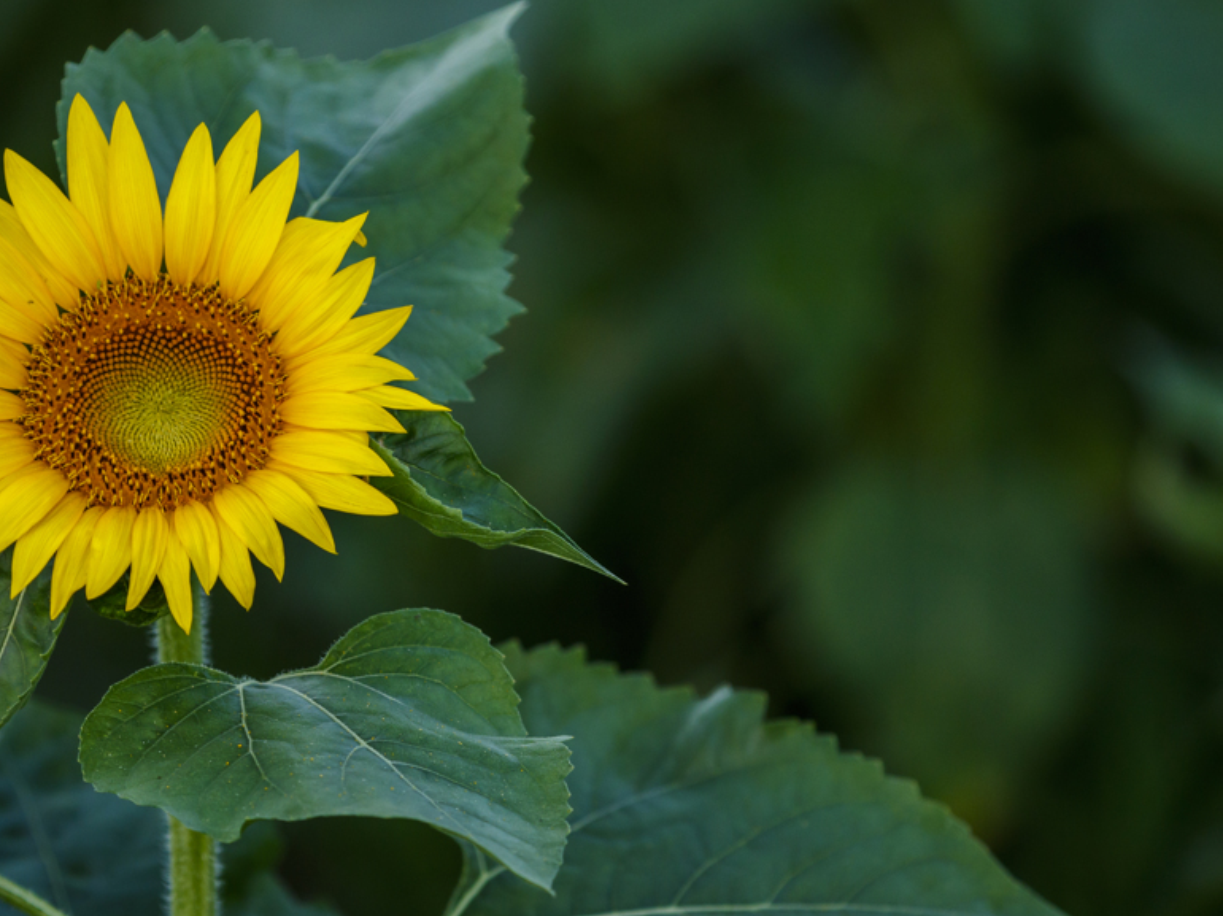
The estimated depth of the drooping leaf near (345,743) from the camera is 59 cm.
